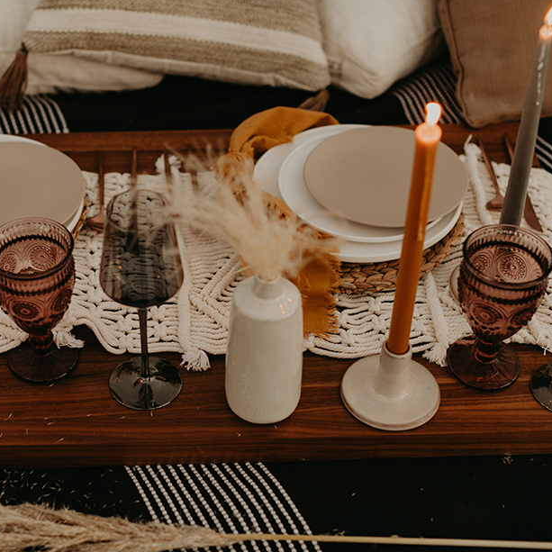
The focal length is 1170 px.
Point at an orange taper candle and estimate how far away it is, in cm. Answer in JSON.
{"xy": [413, 230], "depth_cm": 105.3}
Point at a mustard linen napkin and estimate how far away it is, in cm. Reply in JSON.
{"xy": [259, 142], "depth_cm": 147.6}
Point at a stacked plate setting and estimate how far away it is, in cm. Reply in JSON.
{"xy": [360, 185], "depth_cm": 137.3}
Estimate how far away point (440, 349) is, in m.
1.255
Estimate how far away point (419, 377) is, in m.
1.218
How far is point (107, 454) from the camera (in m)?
1.195
